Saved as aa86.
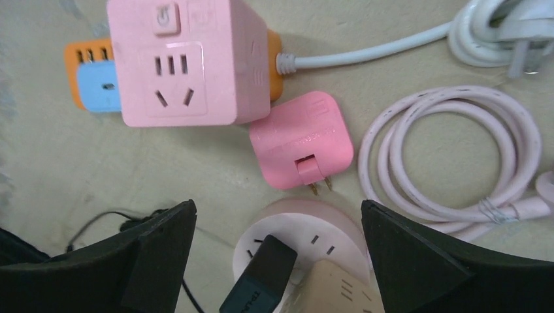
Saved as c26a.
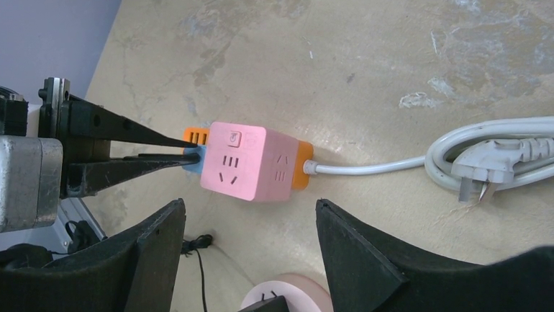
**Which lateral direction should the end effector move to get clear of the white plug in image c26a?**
left

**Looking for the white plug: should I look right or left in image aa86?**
right

